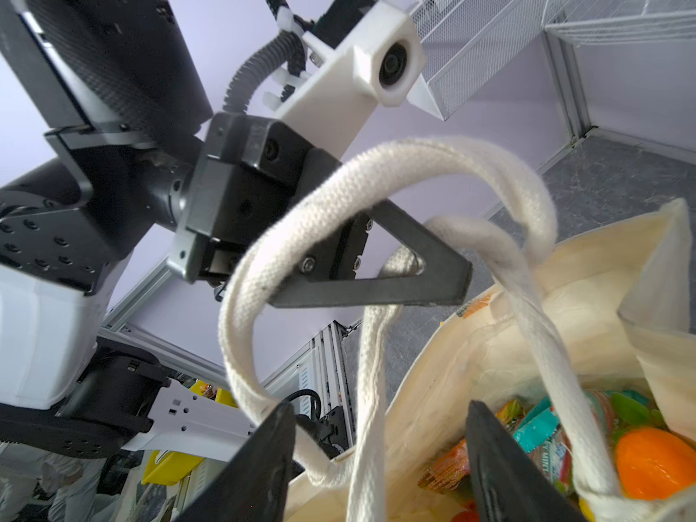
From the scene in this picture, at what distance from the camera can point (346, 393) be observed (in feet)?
2.11

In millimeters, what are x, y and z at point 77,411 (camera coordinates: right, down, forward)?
(-243, 127, 299)

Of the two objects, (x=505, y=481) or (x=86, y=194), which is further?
(x=86, y=194)

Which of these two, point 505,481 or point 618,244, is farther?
point 618,244

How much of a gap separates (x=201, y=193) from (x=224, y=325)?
4.7 centimetres

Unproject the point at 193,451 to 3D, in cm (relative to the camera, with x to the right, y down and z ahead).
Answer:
(-18.0, 21.0, 37.5)

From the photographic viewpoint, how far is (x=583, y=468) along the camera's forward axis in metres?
0.11

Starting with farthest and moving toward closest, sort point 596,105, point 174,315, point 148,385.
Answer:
point 174,315, point 596,105, point 148,385

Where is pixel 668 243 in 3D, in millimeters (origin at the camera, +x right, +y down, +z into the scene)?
(174, -9, 140)

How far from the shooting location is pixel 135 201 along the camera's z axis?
7.42 inches

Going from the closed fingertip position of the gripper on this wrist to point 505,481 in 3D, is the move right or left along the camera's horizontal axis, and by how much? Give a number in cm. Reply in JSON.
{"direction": "right", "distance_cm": 2.4}

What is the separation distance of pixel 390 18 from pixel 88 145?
0.509 ft

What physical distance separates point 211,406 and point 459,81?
506 millimetres

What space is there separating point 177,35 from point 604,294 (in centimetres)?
29.3

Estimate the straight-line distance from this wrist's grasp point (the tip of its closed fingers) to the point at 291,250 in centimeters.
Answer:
5.9

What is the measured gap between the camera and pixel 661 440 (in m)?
0.21

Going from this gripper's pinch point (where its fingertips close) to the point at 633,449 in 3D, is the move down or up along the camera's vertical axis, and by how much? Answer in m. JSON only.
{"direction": "down", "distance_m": 0.099}

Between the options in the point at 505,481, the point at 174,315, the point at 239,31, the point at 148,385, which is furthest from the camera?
the point at 174,315

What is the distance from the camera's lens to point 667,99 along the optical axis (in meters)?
0.40

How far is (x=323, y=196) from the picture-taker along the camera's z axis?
0.10 meters

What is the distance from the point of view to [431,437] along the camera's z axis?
0.871 feet

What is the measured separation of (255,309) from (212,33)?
20.40 inches

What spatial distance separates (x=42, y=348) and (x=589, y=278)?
1.314ft

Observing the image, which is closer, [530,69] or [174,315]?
[530,69]

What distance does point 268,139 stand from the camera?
0.364ft

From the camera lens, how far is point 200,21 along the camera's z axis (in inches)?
17.87

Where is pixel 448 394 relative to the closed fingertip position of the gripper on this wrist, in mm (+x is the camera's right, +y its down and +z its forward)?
(80, 62, 156)
